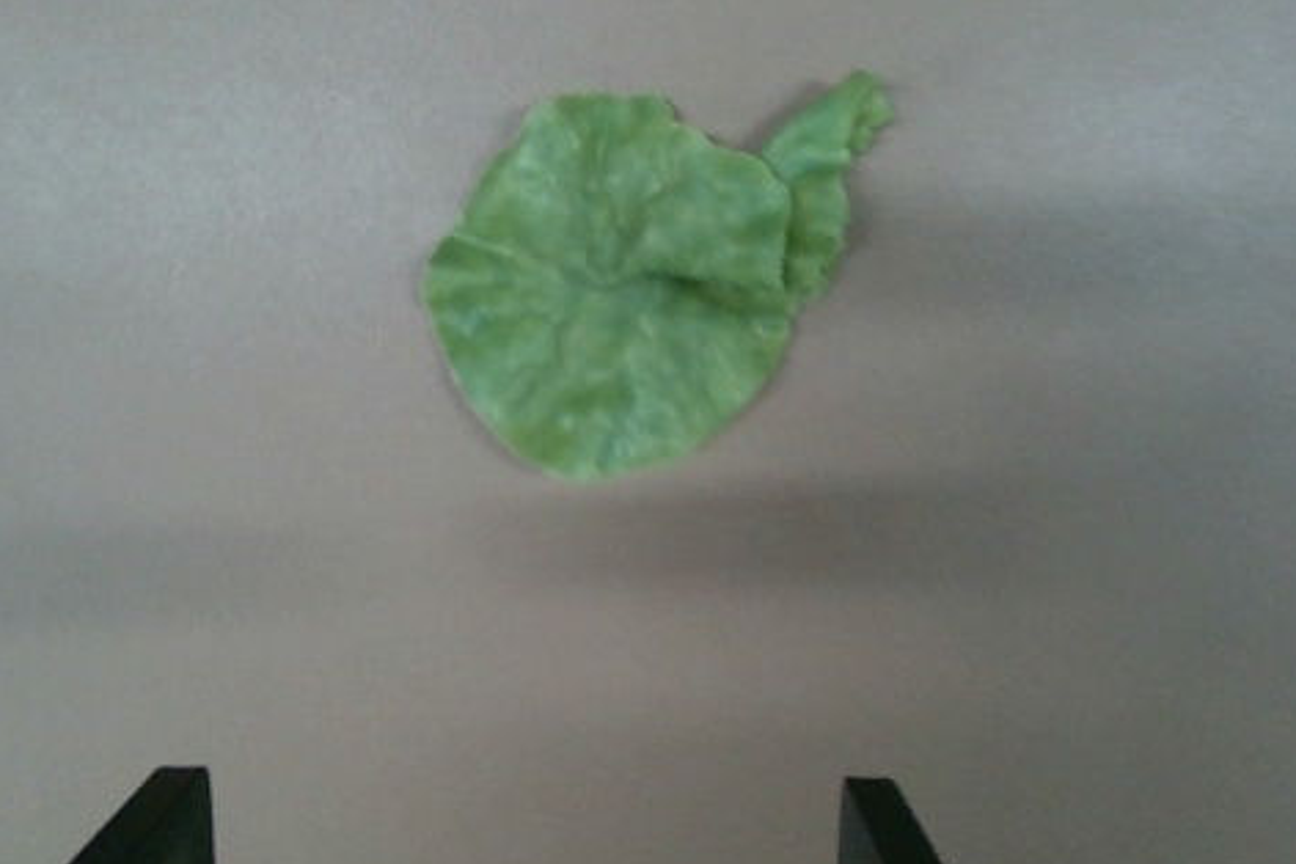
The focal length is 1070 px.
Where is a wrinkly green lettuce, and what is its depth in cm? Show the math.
Position in the image: (620, 282)
Edges: (511, 147), (791, 327)
Size in the image = √((791 − 511)² + (327 − 147)²) = 333 px
Actual size ≈ 9.9 cm
Depth = focal length × actual size / size in the image = 1070 × 9.9 / 333 = 31.8 cm
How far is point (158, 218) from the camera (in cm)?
32.5
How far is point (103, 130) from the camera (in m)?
0.320
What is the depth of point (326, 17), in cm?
31.3
